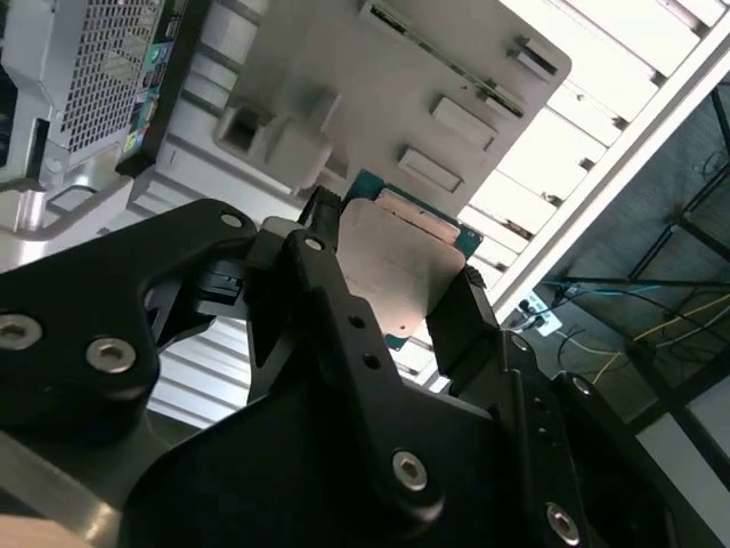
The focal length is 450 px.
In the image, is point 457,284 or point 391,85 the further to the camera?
point 391,85

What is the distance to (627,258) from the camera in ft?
4.445

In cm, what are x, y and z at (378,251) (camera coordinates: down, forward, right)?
(-0.6, 14.5, 0.5)

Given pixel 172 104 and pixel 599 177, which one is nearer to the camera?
pixel 172 104

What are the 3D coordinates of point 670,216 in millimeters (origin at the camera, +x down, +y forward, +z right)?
(-156, 1286, 883)

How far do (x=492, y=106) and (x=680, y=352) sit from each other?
62.11 inches

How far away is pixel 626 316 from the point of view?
143.3cm

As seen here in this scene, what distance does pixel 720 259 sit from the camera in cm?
133.3

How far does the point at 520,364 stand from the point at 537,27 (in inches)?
12.54

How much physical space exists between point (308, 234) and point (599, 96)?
346 millimetres

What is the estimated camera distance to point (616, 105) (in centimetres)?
36.4

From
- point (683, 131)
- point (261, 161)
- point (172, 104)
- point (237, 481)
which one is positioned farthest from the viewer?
point (683, 131)

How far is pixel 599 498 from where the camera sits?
96 millimetres

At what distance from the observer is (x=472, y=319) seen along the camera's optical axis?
0.136 meters

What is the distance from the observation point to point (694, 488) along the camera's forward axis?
143.7 cm

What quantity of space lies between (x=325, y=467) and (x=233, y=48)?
1.176 ft

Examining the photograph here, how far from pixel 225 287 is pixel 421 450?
6.0 centimetres

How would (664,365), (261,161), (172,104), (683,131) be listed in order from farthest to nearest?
(664,365)
(683,131)
(261,161)
(172,104)

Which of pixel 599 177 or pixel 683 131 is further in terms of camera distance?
pixel 683 131

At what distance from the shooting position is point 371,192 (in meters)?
0.138

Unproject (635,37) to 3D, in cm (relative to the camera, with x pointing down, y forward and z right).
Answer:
(-17.8, 34.0, 20.8)

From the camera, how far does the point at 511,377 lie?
0.335 feet

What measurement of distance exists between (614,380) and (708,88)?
1.477 m
